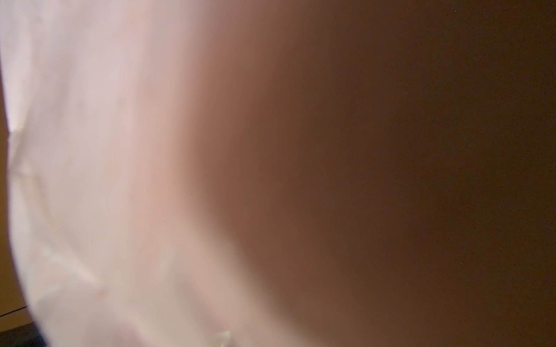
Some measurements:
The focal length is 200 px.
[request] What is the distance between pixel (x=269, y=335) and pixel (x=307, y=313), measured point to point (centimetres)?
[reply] 2.5 centimetres.
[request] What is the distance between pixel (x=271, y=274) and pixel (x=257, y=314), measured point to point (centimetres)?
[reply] 2.6 centimetres.
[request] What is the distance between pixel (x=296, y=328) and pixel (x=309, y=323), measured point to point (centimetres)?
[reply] 3.0 centimetres.
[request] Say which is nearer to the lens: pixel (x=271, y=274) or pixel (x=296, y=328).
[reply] Pixel (x=296, y=328).
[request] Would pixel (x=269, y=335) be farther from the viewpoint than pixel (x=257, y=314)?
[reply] Yes.
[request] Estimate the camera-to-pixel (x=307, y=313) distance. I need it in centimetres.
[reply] 8.9 centimetres.
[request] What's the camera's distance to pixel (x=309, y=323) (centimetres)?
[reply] 8.9 centimetres.
